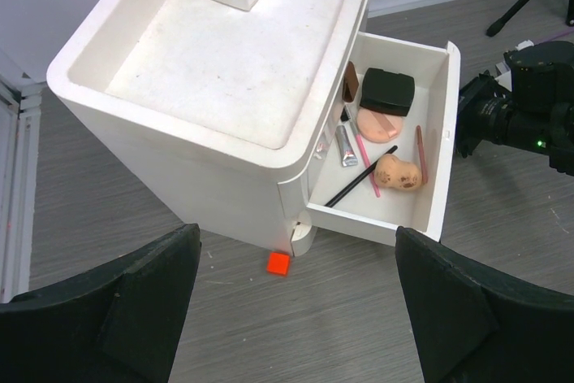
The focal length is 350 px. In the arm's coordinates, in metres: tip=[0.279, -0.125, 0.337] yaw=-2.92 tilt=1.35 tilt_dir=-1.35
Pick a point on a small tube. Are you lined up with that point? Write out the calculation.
Small tube: pixel (349, 159)
Going straight down, the gripper lands at: (305, 322)
Gap right in the image: about 0.057 m
Gap up in the image: about 0.174 m
Image right, in the arm's axes = (cos(yaw), sin(yaw)) = (cos(-2.92), sin(-2.92)) = (-0.976, -0.220)
Image up, in the arm's axes = (-sin(yaw), cos(yaw)) = (0.220, -0.976)
Move = gap right * image right + gap up * image up = 0.057 * (-0.976, -0.220) + 0.174 * (0.220, -0.976) = (-0.017, -0.182) m
Goal = tip + move = (0.279, -0.125) + (-0.017, -0.182) = (0.262, -0.307) m
Distance to move = sqrt((-0.017)^2 + (-0.182)^2) = 0.183 m
Lined up (within 0.02 m)? 0.183 >= 0.02, so no
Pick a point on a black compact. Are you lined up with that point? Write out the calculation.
Black compact: pixel (387, 86)
Going straight down, the gripper lands at: (305, 322)
Gap right in the image: about 0.108 m
Gap up in the image: about 0.266 m
Image right, in the arm's axes = (cos(yaw), sin(yaw)) = (cos(-2.92), sin(-2.92)) = (-0.976, -0.220)
Image up, in the arm's axes = (-sin(yaw), cos(yaw)) = (0.220, -0.976)
Move = gap right * image right + gap up * image up = 0.108 * (-0.976, -0.220) + 0.266 * (0.220, -0.976) = (-0.047, -0.283) m
Goal = tip + move = (0.279, -0.125) + (-0.047, -0.283) = (0.232, -0.408) m
Distance to move = sqrt((-0.047)^2 + (-0.283)^2) = 0.287 m
Lined up (within 0.02 m)? 0.287 >= 0.02, so no
